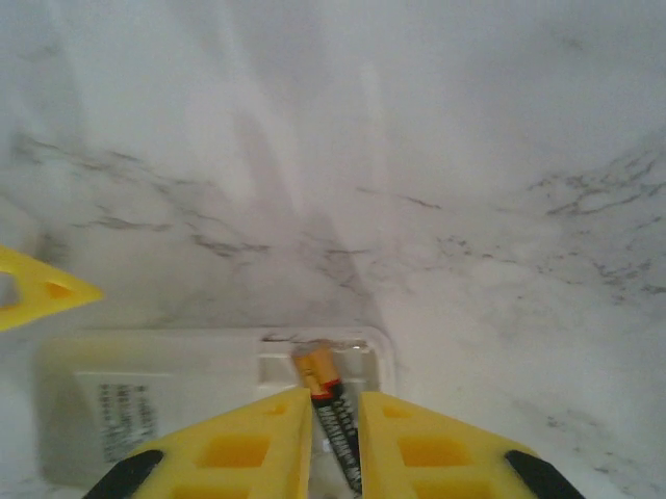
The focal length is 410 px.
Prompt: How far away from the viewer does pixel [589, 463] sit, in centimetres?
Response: 10.4 centimetres.

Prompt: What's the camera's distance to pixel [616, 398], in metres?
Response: 0.102 metres.

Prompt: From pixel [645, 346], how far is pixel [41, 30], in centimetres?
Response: 23.1 centimetres.

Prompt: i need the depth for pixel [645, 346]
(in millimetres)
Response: 100 millimetres.

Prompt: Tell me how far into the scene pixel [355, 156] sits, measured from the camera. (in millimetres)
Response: 122 millimetres.

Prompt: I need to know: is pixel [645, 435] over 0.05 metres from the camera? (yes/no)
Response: Yes.

